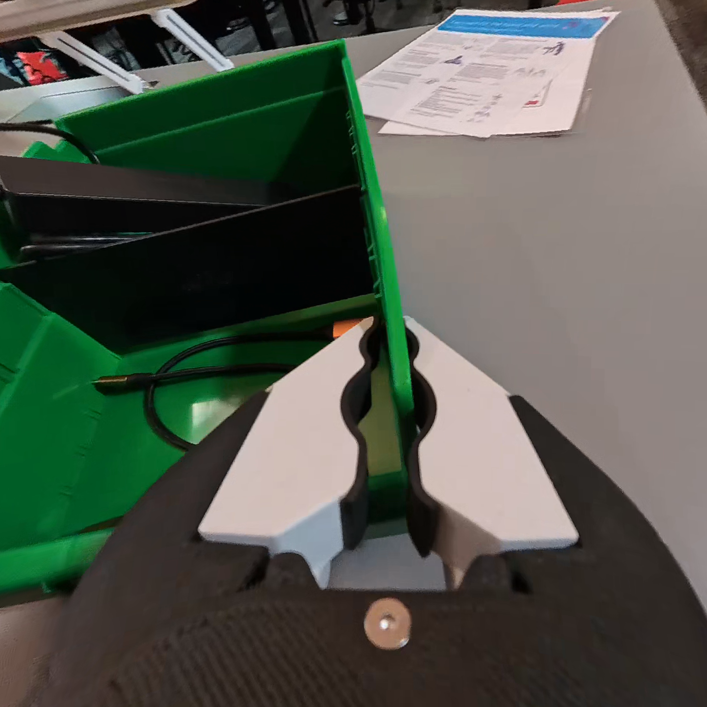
Tell me how far into the scene the surface at (226, 423) sits, measured from the camera. -> 9 cm
Tell me how far into the scene the surface at (107, 476) sits, measured from the camera. -> 22 cm
Tell me how far into the scene the surface at (502, 529) sits, measured from the camera. -> 6 cm
Tell me how far into the scene the surface at (610, 420) sits, measured from the camera. -> 17 cm
Tell me how far into the scene the surface at (404, 334) sits, measured from the camera. -> 11 cm
